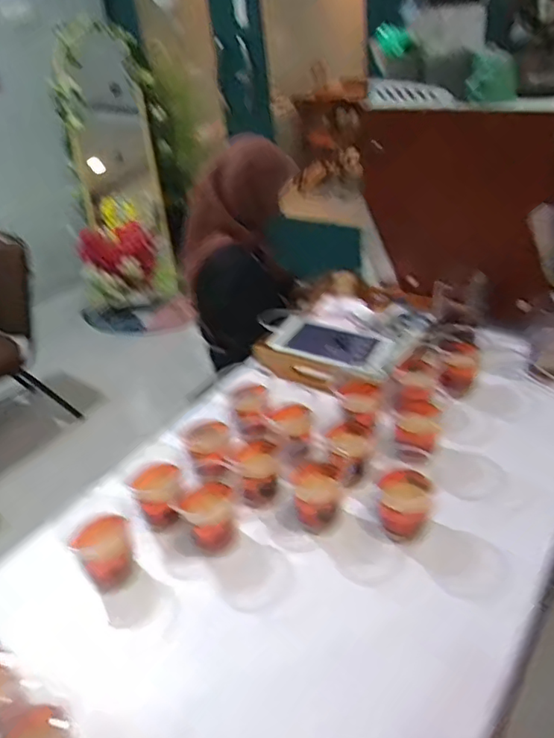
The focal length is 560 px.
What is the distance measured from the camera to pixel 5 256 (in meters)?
2.045

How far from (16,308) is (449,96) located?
1.761 metres

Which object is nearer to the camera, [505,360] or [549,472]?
[549,472]

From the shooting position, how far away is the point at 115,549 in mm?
695

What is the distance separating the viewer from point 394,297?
1.190m

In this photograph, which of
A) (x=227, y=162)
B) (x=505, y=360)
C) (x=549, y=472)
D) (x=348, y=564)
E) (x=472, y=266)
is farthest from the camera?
(x=472, y=266)

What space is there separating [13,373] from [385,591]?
2.184m

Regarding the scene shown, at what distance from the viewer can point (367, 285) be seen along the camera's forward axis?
1.235 meters

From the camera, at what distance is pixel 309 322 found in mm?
1119

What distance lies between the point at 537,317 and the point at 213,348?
880mm

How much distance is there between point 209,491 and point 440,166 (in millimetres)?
865

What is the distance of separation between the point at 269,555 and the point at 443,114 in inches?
32.29

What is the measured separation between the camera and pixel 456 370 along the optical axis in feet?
3.056

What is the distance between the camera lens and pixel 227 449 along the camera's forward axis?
2.722 feet

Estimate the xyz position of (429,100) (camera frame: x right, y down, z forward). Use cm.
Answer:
(26.6, -46.8, 94.8)

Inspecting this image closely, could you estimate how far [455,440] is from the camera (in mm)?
863

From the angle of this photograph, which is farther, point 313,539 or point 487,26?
point 487,26

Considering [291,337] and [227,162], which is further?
[227,162]

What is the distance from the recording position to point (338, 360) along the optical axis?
102.7cm

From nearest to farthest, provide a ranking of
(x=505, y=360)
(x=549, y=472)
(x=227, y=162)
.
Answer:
1. (x=549, y=472)
2. (x=505, y=360)
3. (x=227, y=162)

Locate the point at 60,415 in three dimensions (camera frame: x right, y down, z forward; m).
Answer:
(-0.975, 0.208, 2.507)

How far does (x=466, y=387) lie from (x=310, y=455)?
31.2cm

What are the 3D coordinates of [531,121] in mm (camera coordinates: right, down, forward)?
(388, -377, 837)
